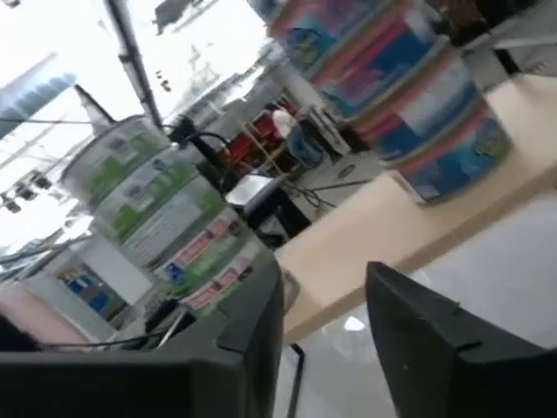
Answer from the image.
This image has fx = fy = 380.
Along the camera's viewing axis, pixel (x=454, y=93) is 9.5in out.
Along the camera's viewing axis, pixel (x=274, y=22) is 9.4in out.
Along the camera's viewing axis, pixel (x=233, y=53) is 202.2in out.
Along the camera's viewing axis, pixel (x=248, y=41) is 201.8in out.
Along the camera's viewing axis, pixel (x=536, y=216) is 18.4in out.
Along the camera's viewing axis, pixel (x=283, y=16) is 9.1in out.
